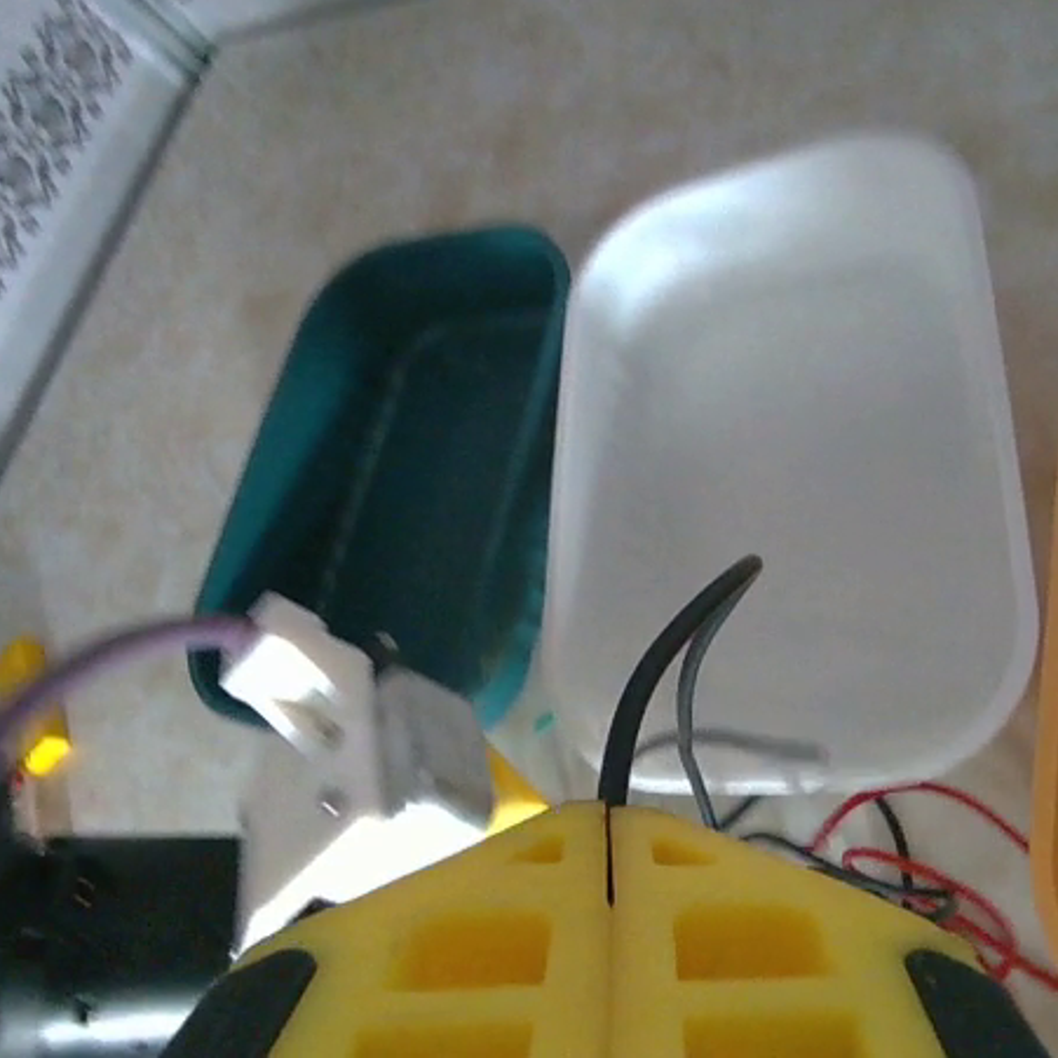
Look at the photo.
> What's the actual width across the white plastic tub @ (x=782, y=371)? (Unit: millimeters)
165 millimeters, roughly.
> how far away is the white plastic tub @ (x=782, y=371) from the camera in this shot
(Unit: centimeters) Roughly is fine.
I'd estimate 40 centimeters.
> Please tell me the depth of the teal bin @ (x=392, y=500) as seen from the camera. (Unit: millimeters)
Somewhere near 481 millimeters.
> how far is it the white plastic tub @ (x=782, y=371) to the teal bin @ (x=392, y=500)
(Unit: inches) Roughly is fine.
About 8 inches, straight-line.
